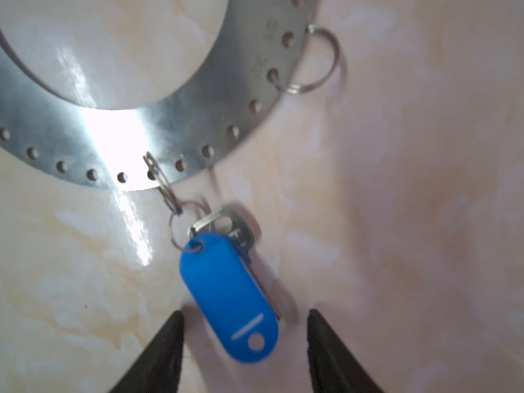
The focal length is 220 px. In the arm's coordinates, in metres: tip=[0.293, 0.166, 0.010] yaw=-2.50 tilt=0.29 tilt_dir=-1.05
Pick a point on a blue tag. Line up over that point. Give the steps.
Blue tag: pixel (221, 284)
Where the gripper would land: (242, 323)
Error right in the picture ≈ -0.007 m
Error up in the picture ≈ 0.022 m
Picture right, in the arm's axes = (cos(yaw), sin(yaw)) = (cos(-2.50), sin(-2.50)) = (-0.801, -0.598)
Picture up, in the arm's axes = (-sin(yaw), cos(yaw)) = (0.598, -0.801)
Move = error right * picture right + error up * picture up = -0.007 * (-0.801, -0.598) + 0.022 * (0.598, -0.801) = (0.019, -0.013) m
New position = tip + move = (0.293, 0.166) + (0.019, -0.013) = (0.312, 0.153) m
Distance to move = sqrt(0.019^2 + (-0.013)^2) = 0.023 m
Lined up to begin with (within 0.02 m)? 0.023 >= 0.02, so no
